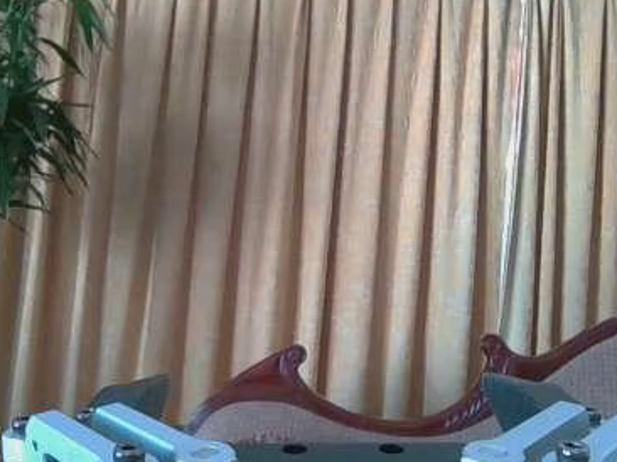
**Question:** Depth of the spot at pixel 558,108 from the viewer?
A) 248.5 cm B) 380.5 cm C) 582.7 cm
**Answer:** A

